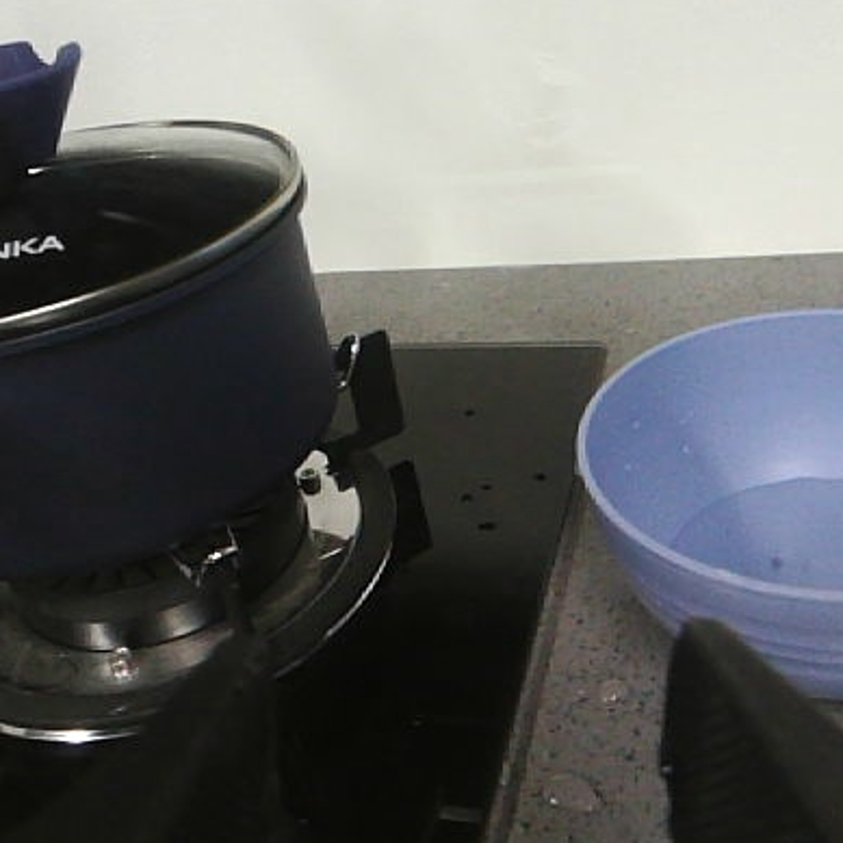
If a grasp were aimed at the exact centre of this view, on which side of the gripper would the pot at (57,378) be, right or left?
=> Left.
Suppose the image is cut down the middle and the two halves trade places. Would the pot at (57,378) then sit in the right-hand half?
=> Yes.
